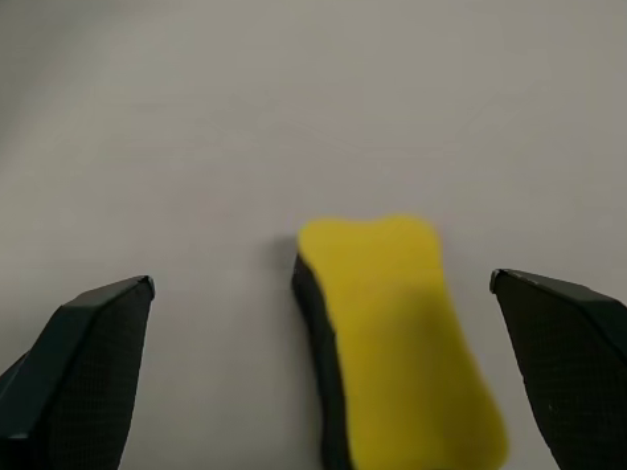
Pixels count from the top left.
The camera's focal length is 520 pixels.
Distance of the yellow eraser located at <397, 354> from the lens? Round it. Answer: 12 centimetres
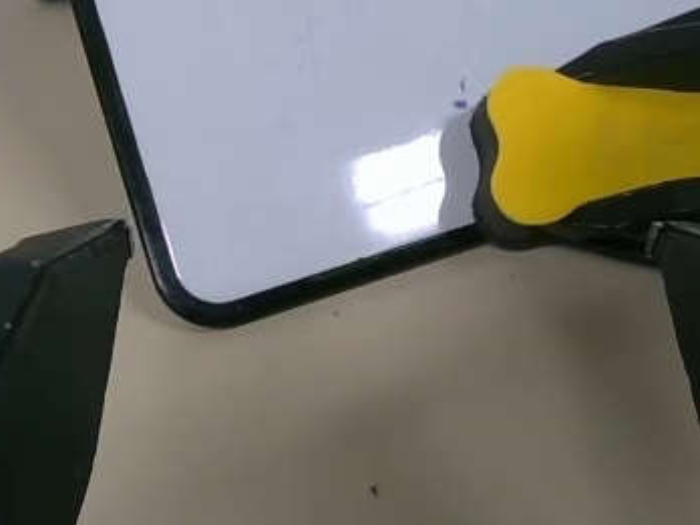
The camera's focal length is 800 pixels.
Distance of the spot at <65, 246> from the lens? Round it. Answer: 9 centimetres
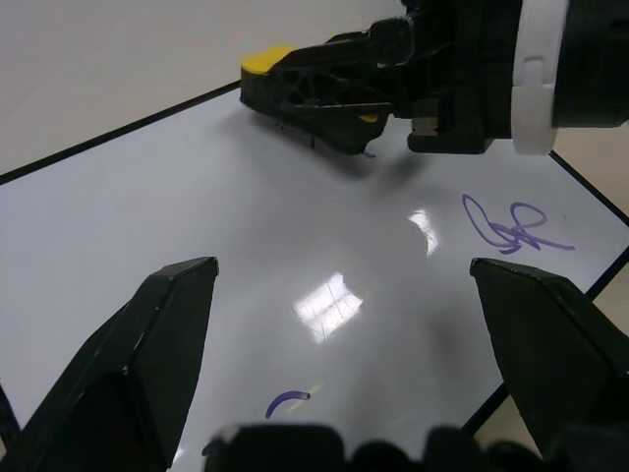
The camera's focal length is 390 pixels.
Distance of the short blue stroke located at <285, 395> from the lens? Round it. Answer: 13 centimetres
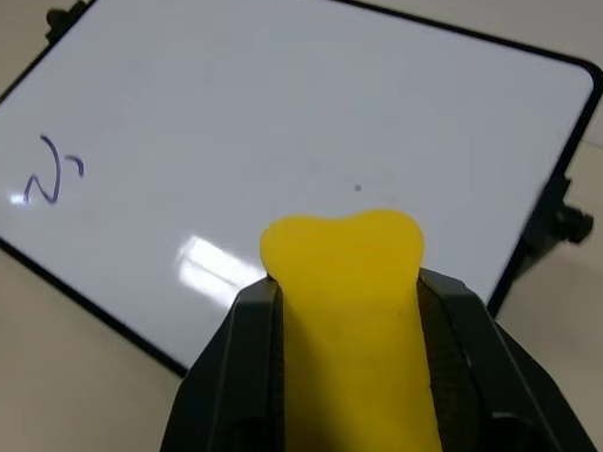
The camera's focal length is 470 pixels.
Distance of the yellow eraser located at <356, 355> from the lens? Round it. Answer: 9 centimetres
